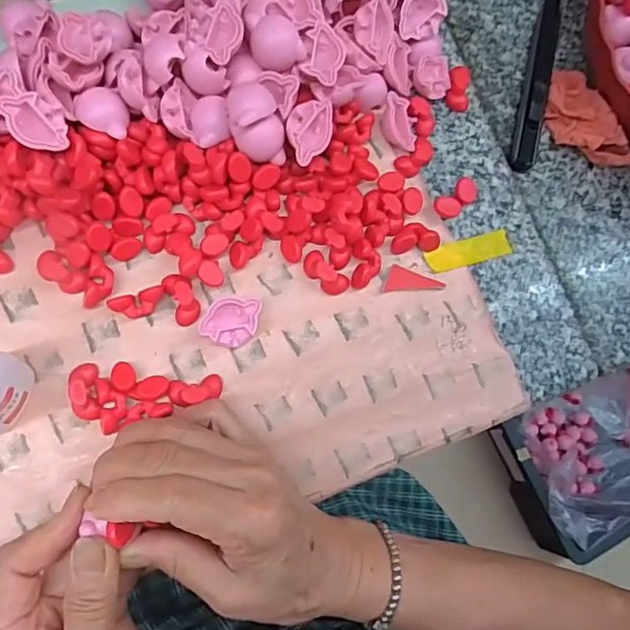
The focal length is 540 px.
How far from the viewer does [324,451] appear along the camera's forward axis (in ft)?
1.052

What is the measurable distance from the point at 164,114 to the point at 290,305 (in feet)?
0.430

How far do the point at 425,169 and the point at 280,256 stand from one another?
120 millimetres

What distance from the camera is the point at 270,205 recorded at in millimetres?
330

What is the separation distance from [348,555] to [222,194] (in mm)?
214

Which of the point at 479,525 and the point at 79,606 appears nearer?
the point at 79,606

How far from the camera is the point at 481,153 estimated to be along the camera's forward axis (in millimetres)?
383

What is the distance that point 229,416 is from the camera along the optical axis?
29.1 cm

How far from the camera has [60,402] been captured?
0.300m

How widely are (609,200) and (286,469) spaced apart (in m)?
0.299

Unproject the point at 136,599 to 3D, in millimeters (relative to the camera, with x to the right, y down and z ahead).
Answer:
(-122, 194, 355)

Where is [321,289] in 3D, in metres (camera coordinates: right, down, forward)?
(0.004, -0.016, 0.336)

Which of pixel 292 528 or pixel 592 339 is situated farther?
pixel 592 339

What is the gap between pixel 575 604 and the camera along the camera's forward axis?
0.301 metres

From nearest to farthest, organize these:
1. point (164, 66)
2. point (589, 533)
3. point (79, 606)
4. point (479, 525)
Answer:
point (79, 606) → point (164, 66) → point (589, 533) → point (479, 525)

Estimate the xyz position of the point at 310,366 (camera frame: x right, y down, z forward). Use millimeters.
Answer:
(-3, 31, 326)

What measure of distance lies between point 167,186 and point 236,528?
7.71 inches

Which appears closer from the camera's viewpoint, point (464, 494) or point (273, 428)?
point (273, 428)

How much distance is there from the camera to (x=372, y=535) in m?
0.302

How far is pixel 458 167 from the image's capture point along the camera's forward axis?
0.378m

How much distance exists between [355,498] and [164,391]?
0.222 meters

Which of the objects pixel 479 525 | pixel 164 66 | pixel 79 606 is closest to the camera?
pixel 79 606

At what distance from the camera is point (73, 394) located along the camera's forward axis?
28.8cm
